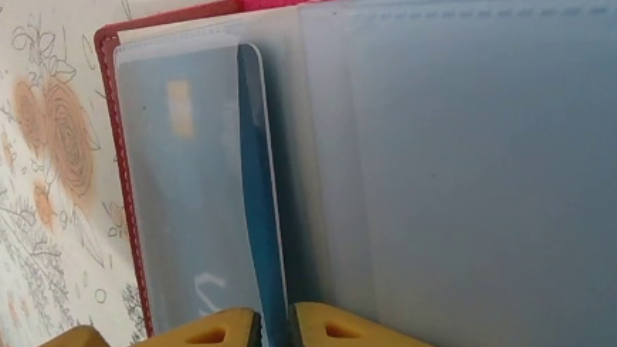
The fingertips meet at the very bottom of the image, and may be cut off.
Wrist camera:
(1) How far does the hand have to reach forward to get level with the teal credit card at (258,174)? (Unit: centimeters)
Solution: 1.3cm
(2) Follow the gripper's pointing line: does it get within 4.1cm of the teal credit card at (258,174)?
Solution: Yes
